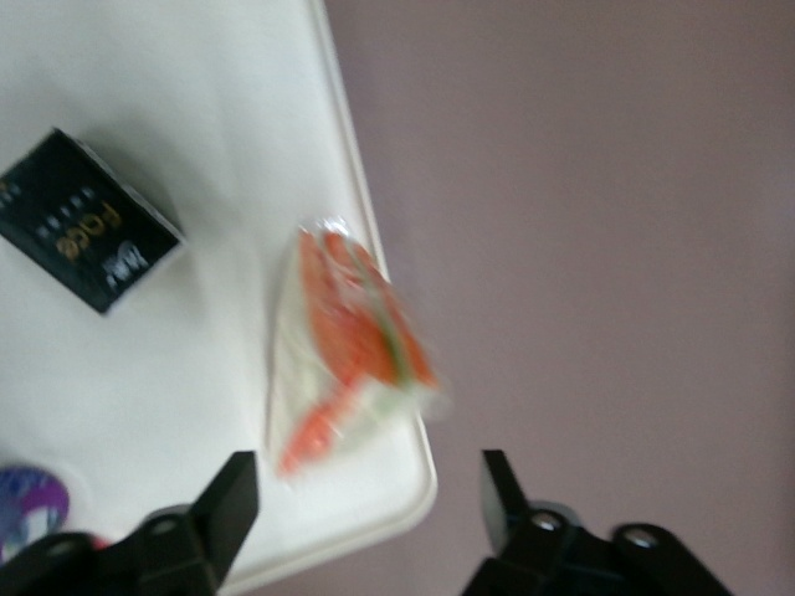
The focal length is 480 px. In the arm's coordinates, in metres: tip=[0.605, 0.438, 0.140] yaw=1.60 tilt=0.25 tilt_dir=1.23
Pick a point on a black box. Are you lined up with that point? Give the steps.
Black box: pixel (83, 236)
Going straight down, the gripper lands at: (336, 348)
Offset right in the picture ≈ -0.115 m
Offset up in the picture ≈ 0.069 m
Picture right, in the arm's axes = (cos(yaw), sin(yaw)) = (cos(1.60), sin(1.60)) = (-0.029, 1.000)
Picture up, in the arm's axes = (-sin(yaw), cos(yaw)) = (-1.000, -0.029)
Move = offset right · picture right + offset up · picture up = -0.115 · (-0.029, 1.000) + 0.069 · (-1.000, -0.029) = (-0.066, -0.117) m
Goal = tip + move = (0.605, 0.438) + (-0.066, -0.117) = (0.539, 0.321) m
Distance to move = √((-0.066)² + (-0.117)²) = 0.134 m
Lined up (within 0.02 m)? 0.134 ≥ 0.02, so no
